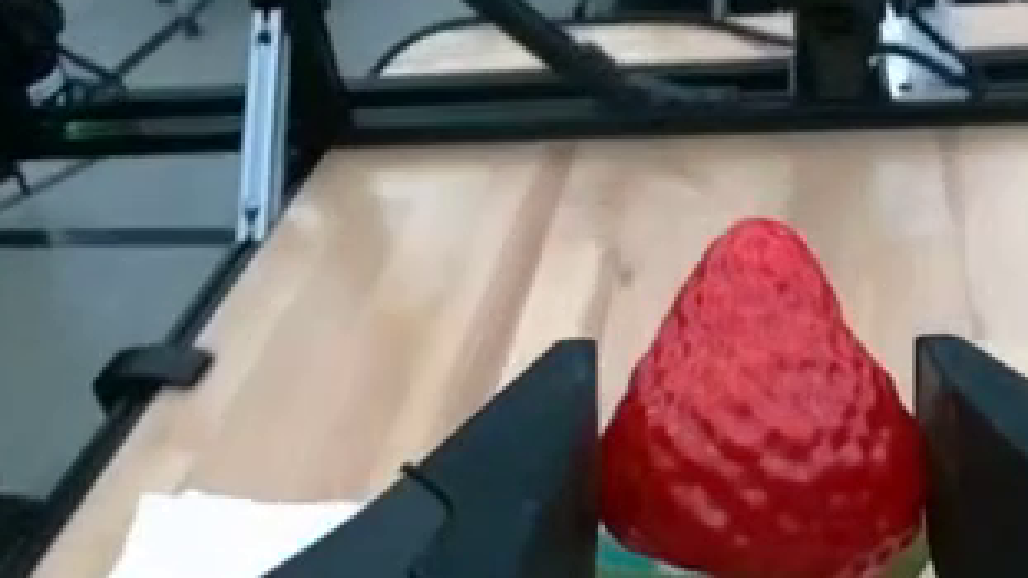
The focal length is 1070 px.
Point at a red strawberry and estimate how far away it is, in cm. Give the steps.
Location: (761, 440)
Edge pixels: (647, 359), (924, 484)
Size in the image = sqrt((924 - 647)^2 + (484 - 359)^2) = 304 px
Physical size: about 2.7 cm
Distance from the camera = focal length * physical size / size in the image = 1070 * 2.7 / 304 = 9.5 cm
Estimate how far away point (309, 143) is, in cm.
72.6
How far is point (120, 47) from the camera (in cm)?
276.6
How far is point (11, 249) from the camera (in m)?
2.108
